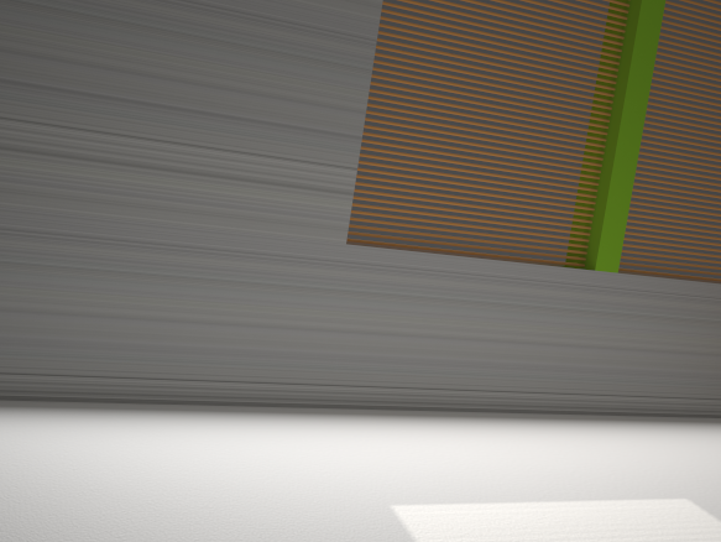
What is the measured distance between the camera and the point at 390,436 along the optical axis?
13.5 feet

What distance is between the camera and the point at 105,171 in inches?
150

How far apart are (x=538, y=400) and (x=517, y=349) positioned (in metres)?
0.28

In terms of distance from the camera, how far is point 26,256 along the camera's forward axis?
374cm

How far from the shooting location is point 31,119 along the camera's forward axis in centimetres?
367

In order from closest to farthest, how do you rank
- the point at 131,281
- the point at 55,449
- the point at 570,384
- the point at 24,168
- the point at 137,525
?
the point at 137,525, the point at 55,449, the point at 24,168, the point at 131,281, the point at 570,384

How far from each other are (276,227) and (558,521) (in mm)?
1529

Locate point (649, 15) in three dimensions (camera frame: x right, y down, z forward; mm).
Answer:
(1277, -1127, 4817)

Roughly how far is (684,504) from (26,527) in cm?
224

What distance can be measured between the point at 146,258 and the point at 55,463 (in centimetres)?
96

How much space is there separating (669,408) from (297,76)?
2.51 meters

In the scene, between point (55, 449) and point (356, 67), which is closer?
point (55, 449)

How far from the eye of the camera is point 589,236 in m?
4.96

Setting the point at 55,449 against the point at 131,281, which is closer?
the point at 55,449

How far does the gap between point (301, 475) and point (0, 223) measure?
4.35ft

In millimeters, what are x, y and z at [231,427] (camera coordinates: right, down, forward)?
(-457, 555, 3885)

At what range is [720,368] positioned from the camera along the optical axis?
5.38 metres

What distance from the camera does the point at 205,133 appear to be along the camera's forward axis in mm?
3960

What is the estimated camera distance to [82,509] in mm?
2867

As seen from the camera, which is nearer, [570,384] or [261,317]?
[261,317]

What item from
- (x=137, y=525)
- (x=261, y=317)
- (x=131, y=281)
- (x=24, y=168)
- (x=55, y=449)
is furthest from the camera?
(x=261, y=317)

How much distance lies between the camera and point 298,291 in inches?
167

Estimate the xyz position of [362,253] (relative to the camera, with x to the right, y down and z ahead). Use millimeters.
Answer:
(10, -72, 4343)
